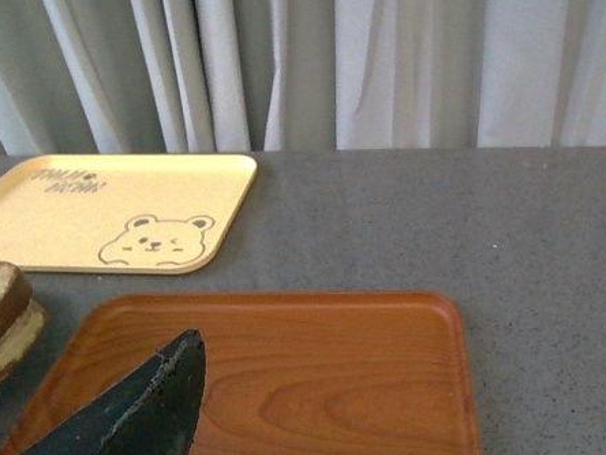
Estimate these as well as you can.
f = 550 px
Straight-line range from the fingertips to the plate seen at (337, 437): 284 millimeters.
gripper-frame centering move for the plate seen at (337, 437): Left: 40 millimeters, down: 229 millimeters.
